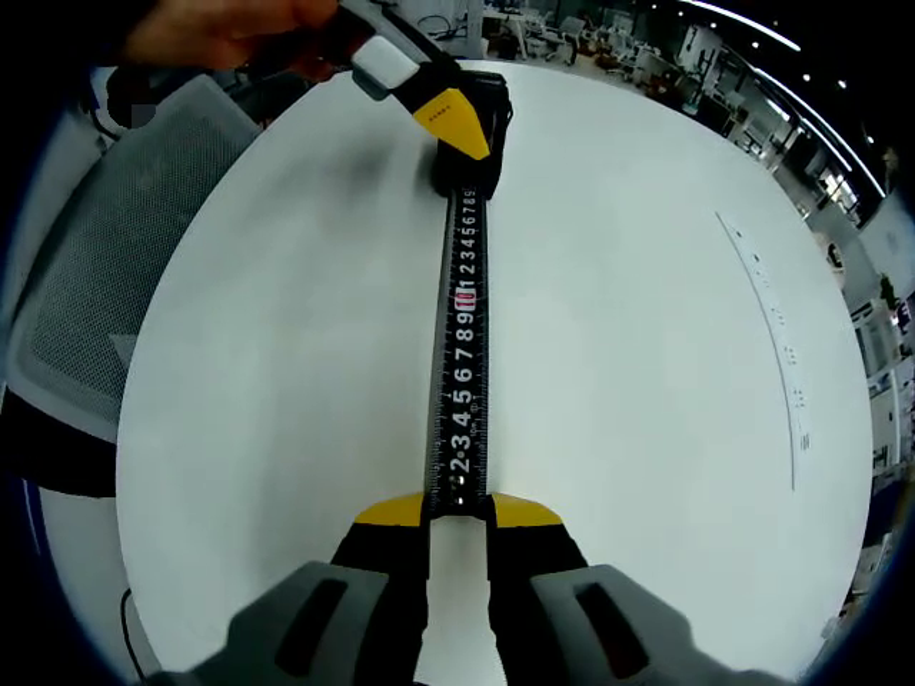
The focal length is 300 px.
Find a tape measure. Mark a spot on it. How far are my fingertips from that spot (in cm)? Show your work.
Where the fingertips would meet: pixel (471, 491), depth ≈ 12.5 cm
Tape measure: pixel (455, 463), depth ≈ 11.4 cm
Ahead = object depth - fingertip depth = 11.4 - 12.5 = -1.1 cm
Right of the fingertips ≈ -0.7 cm
Down from the fingertips ≈ -1.8 cm
Straight-line distance = √(ahead² + right² + down²) = √((-1.1)² + (-0.7)² + (-1.8)²) = 2.2 cm
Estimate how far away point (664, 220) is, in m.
0.205
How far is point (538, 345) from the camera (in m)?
0.156
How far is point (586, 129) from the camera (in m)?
0.261
